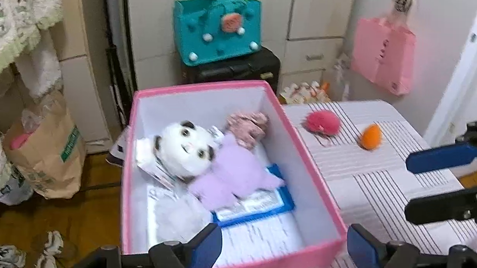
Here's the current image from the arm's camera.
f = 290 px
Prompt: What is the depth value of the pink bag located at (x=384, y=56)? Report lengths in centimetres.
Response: The camera is 109.7 cm from the pink bag located at (x=384, y=56).

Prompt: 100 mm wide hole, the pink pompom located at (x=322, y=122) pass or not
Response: yes

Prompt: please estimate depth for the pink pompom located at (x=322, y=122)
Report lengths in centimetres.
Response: About 52.0 cm.

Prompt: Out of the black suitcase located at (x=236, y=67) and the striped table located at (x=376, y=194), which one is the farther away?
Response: Farther: the black suitcase

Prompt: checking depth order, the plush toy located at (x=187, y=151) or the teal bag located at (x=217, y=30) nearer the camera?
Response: The plush toy is the nearer one.

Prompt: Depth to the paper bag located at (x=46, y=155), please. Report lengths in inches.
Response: 29.6 in or so.

